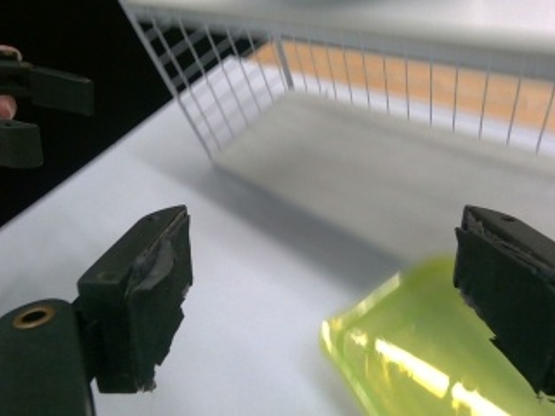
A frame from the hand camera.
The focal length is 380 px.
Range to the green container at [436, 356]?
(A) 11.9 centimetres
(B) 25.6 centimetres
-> B
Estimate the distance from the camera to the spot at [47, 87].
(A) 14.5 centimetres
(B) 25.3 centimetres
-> B
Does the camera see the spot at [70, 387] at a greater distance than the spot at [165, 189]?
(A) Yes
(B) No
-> B
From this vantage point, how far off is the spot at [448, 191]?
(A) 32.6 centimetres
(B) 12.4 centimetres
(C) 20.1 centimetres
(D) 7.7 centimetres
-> A
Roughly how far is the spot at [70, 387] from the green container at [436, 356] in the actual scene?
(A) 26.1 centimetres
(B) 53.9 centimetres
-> A
